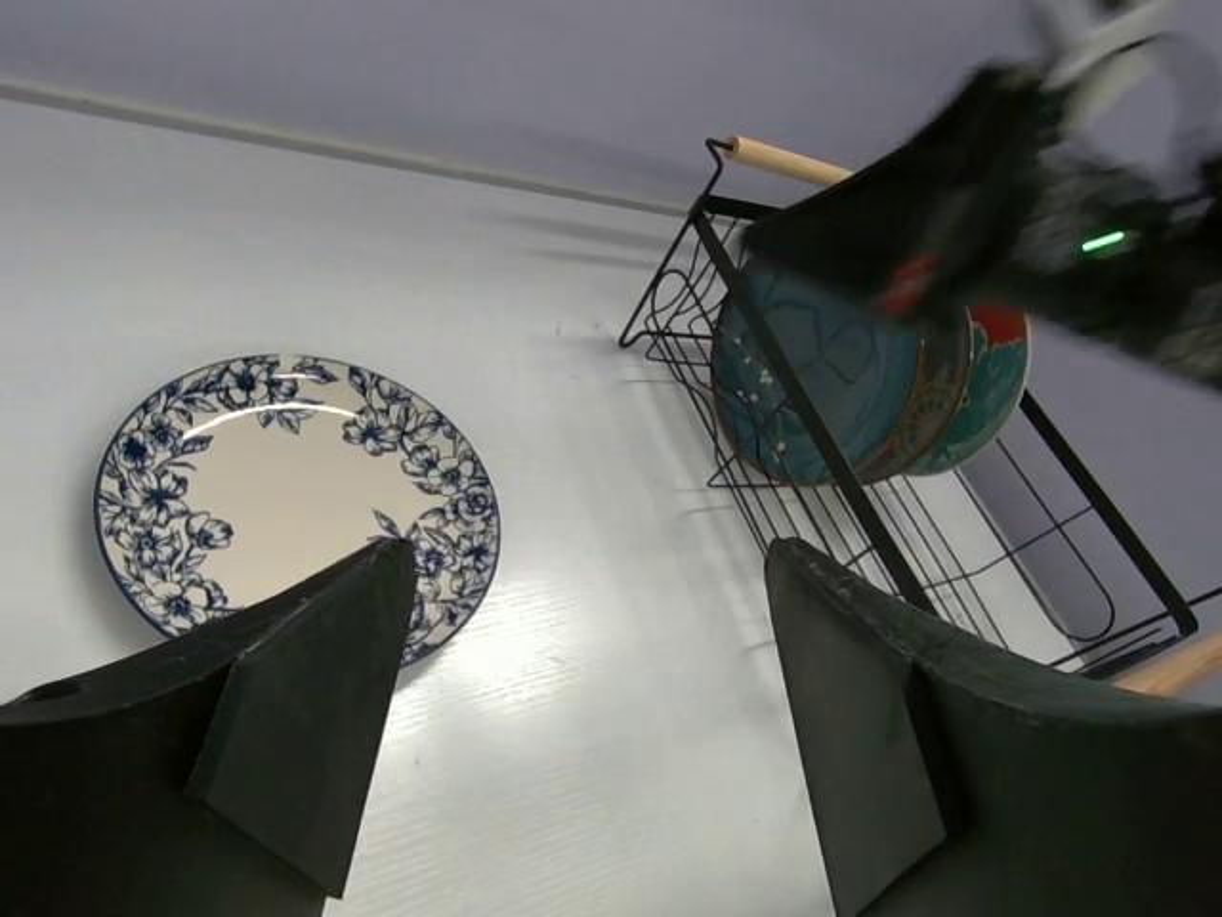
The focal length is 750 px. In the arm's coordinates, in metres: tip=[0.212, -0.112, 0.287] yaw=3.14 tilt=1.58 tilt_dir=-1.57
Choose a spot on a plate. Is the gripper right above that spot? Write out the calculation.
Plate: at (260, 467)
Spot straight below the gripper: (327, 851)
Error right in the picture: about -0.083 m
Error up in the picture: about 0.195 m
Picture right, in the arm's axes = (cos(yaw), sin(yaw)) = (cos(3.14), sin(3.14)) = (-1.000, 0.002)
Picture up, in the arm's axes = (-sin(yaw), cos(yaw)) = (-0.002, -1.000)
Move = error right * picture right + error up * picture up = -0.083 * (-1.000, 0.002) + 0.195 * (-0.002, -1.000) = (0.083, -0.195) m
New position = tip + move = (0.212, -0.112) + (0.083, -0.195) = (0.295, -0.307) m
Distance to move = sqrt(0.083^2 + (-0.195)^2) = 0.212 m
Lined up (within 0.02 m)? 0.212 >= 0.02, so no
